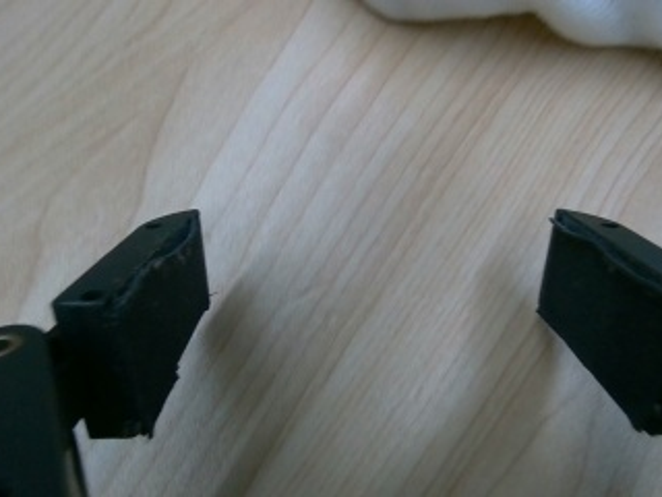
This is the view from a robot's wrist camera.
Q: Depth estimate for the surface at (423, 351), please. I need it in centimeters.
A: About 10.1 cm.
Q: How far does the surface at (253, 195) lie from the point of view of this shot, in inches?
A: About 4.6 in.
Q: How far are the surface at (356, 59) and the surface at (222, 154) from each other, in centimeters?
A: About 4.9 cm.
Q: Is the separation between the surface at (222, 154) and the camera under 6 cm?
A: Nope.
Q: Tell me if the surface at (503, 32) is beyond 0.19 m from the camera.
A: Nope.
